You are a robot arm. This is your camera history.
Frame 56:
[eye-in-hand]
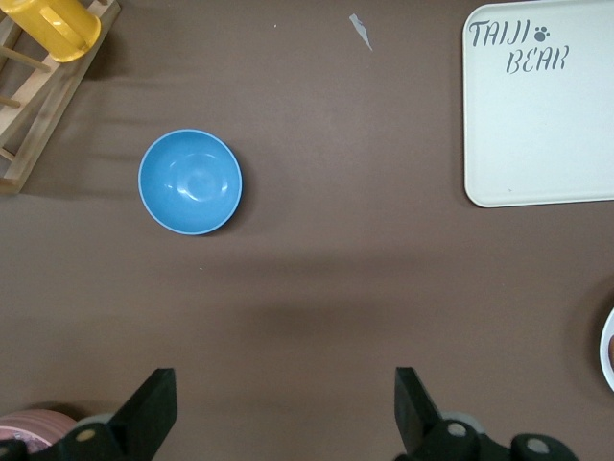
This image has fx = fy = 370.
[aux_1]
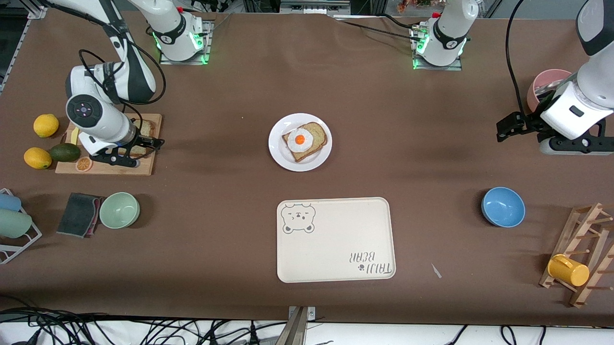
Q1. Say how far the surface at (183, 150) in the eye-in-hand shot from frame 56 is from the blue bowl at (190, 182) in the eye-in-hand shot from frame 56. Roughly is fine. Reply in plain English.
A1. roughly 4 centimeters

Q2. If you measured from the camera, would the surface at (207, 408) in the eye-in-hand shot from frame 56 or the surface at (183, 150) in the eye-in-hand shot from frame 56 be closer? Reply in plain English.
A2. The surface at (183, 150) in the eye-in-hand shot from frame 56 is closest.

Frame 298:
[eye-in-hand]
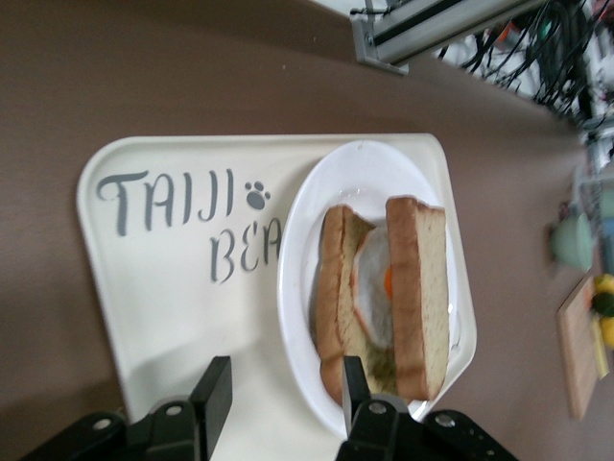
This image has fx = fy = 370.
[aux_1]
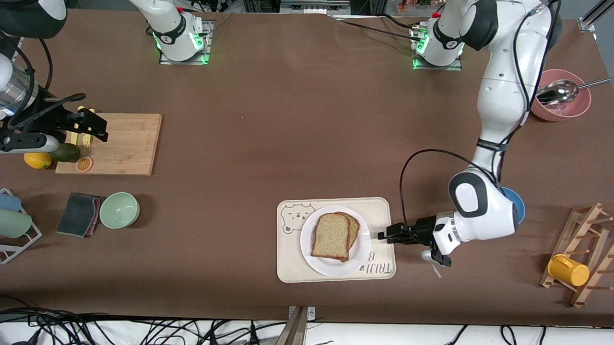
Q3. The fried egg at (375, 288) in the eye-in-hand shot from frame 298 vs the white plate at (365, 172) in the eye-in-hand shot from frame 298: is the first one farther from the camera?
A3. no

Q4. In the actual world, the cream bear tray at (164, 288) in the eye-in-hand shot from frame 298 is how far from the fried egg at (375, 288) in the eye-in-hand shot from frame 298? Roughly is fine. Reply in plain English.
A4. Approximately 14 centimeters.

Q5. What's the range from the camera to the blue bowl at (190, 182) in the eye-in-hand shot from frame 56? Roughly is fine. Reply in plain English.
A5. About 51 centimeters.

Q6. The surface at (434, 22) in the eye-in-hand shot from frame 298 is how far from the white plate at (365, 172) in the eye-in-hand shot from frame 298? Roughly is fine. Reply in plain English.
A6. Somewhere around 15 centimeters.

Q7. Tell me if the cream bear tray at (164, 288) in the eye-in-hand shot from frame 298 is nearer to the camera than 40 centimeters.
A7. yes

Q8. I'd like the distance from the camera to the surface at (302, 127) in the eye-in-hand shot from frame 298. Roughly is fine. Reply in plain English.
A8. Roughly 29 centimeters.

